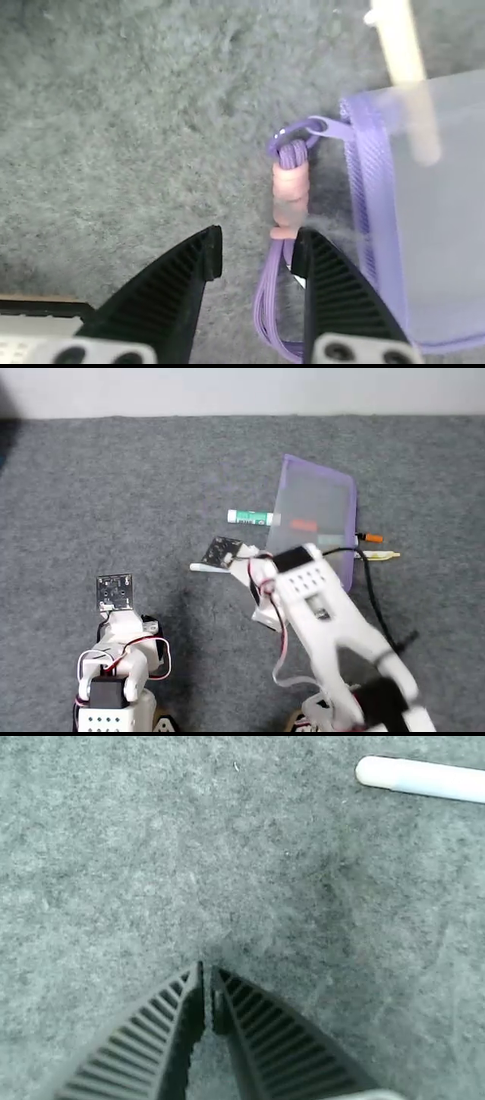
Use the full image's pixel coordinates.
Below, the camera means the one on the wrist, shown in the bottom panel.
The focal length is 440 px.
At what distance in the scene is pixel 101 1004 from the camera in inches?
5.87

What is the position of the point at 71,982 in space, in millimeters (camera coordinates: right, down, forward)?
(-58, 22, 150)

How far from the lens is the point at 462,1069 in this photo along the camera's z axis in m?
0.154

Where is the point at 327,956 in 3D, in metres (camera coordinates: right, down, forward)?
(0.030, 0.014, 0.158)

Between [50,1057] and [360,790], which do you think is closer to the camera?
[50,1057]

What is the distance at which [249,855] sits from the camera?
165 millimetres

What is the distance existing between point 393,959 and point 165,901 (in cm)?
8.5

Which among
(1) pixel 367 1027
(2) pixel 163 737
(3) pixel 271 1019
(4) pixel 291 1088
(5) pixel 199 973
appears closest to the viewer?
(4) pixel 291 1088

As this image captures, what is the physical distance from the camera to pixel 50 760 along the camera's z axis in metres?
0.168

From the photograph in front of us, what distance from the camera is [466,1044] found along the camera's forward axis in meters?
0.156

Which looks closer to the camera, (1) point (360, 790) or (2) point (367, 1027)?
(2) point (367, 1027)

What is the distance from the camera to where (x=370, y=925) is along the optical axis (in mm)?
162

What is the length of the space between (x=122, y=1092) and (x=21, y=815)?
0.400 feet

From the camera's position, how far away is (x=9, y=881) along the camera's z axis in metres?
0.156

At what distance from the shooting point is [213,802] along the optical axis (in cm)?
16.9

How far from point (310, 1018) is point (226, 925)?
0.043 metres

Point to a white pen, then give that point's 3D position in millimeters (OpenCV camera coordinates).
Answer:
[451,780], at (81, -54, 171)

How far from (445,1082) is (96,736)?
7.10 inches
